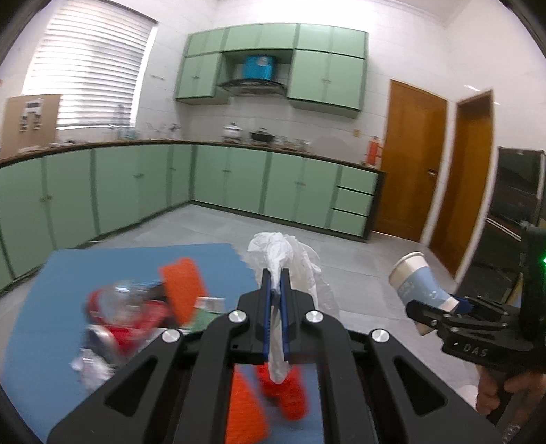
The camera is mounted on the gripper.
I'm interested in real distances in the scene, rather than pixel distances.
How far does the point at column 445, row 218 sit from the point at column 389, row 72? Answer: Straight line: 2.01 metres.
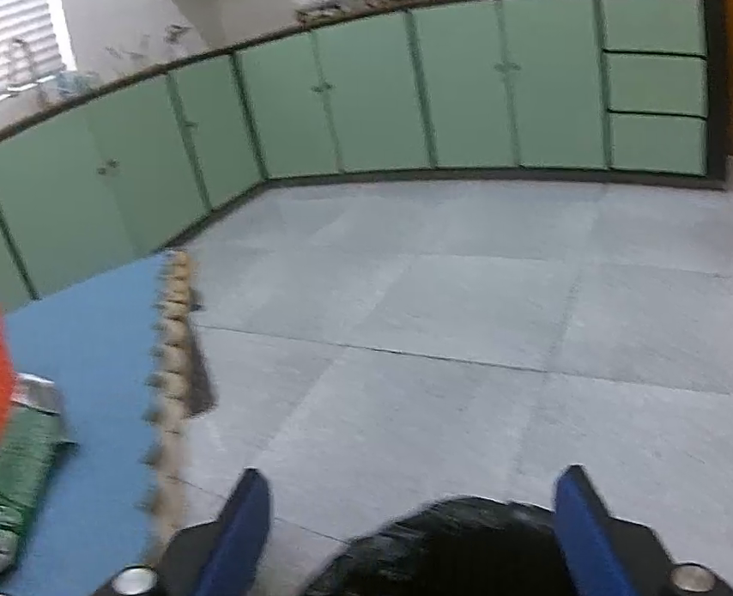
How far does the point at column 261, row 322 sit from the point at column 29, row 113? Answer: Straight line: 1.54 metres.
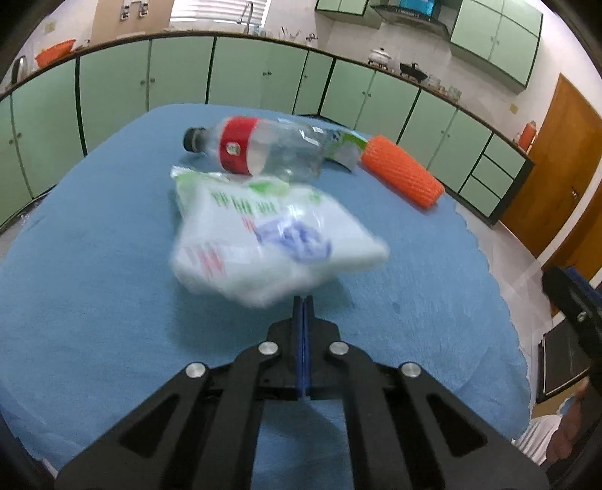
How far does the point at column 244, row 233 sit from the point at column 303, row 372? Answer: Straight line: 0.06 metres.
